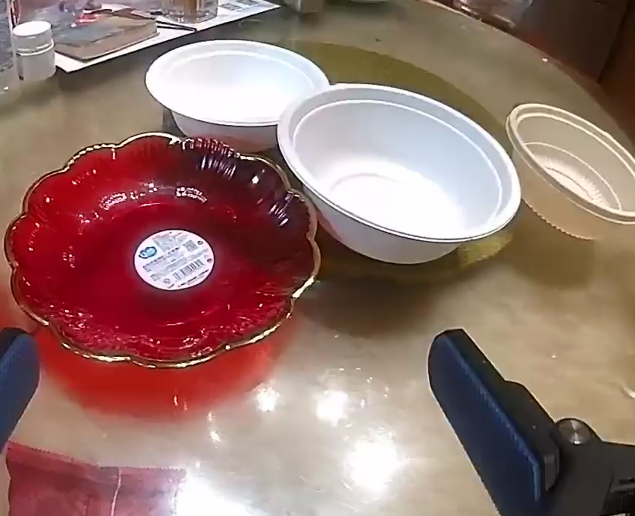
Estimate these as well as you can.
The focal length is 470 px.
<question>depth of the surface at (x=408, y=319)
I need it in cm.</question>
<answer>29.3</answer>
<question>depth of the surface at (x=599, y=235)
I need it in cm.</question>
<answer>30.7</answer>
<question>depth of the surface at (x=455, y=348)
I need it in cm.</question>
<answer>10.7</answer>
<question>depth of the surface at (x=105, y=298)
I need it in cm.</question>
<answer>21.7</answer>
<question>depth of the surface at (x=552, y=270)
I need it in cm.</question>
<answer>35.1</answer>
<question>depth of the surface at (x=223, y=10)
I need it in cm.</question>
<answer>51.4</answer>
